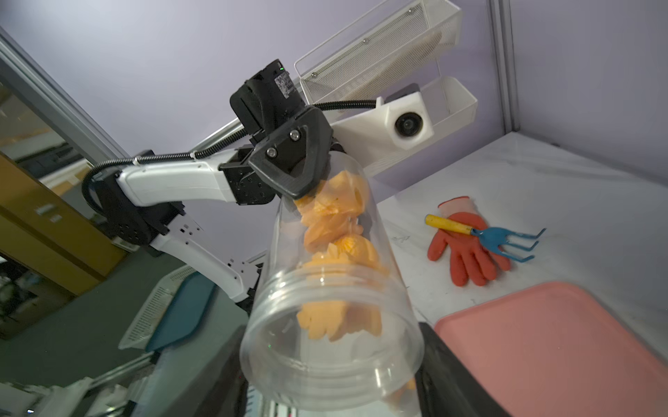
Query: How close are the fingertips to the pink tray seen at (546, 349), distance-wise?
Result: 0.386m
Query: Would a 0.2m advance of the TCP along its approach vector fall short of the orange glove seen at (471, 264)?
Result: Yes
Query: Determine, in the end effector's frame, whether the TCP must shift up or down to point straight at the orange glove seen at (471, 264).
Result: Down
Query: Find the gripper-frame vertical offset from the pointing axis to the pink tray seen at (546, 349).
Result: Down: 0.216m
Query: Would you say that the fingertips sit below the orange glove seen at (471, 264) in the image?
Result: Yes
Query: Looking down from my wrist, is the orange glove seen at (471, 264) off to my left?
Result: No
